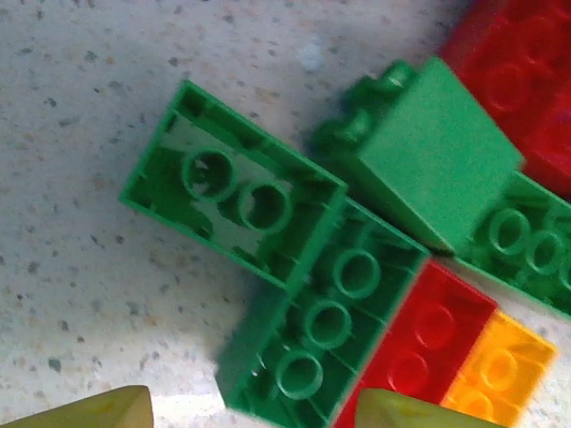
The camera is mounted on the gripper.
<question>Measuring distance in pixels from the image's bottom edge, which of the upturned green brick at (231, 198) or the orange brick at (499, 370) is closer?</question>
<answer>The orange brick.</answer>
<question>An arm moving in from the image's right side grabs the first object it reaches horizontally. Which is it, the red brick at (408, 359) or the upturned green brick at (231, 198)?</question>
<answer>The red brick.</answer>
<question>Counting pixel rows from the top of the image, which of the orange brick at (499, 370) or the upturned green brick at (231, 198) has the higher row index?</question>
<answer>The orange brick.</answer>
<question>In an unmirrored copy of the camera image, which side of the upturned green brick at (231, 198) would the orange brick at (499, 370) appear on: left or right?</question>
<answer>Right.</answer>
<question>Turn this picture upside down. Is the red brick at (408, 359) then on the left or right of the orange brick at (499, 370)?</question>
<answer>Right.</answer>
